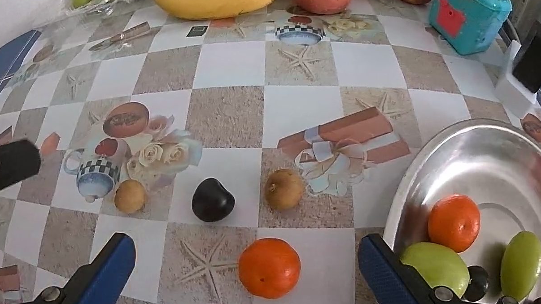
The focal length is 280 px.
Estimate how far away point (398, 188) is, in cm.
14.7
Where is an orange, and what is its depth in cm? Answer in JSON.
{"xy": [268, 268], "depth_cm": 14.1}
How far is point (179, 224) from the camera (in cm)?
19.0
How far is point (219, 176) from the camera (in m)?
0.203
